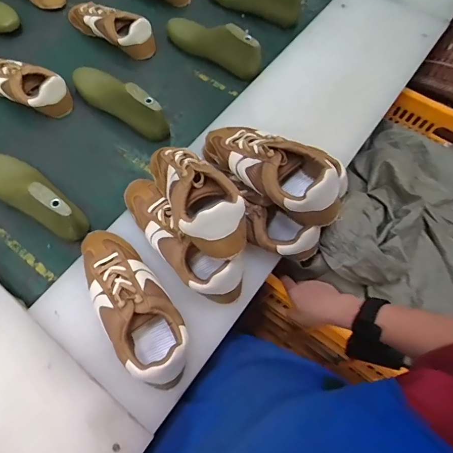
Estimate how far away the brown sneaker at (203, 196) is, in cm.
50.1
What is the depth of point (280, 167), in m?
0.482
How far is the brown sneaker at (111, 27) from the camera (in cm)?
82.2
